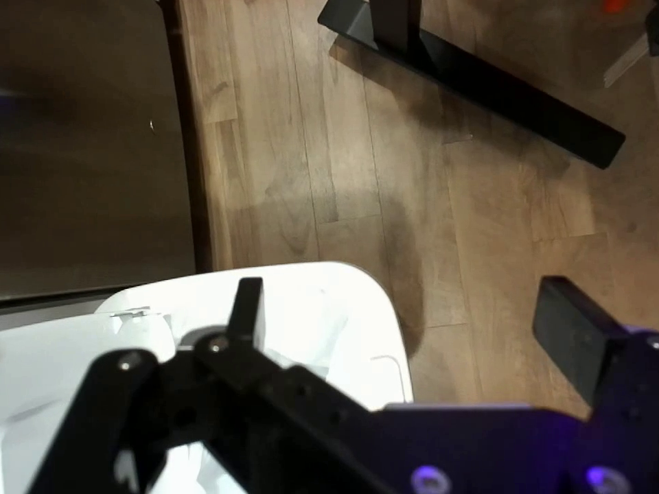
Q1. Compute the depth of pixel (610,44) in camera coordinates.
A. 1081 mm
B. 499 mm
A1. A

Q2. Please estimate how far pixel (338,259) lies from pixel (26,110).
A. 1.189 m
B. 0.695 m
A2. B

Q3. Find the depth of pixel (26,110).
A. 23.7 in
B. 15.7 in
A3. A

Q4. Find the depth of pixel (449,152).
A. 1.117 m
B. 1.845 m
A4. A

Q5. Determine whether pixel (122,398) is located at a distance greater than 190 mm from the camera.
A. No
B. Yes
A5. A

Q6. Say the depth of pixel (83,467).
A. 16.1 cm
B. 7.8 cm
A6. B

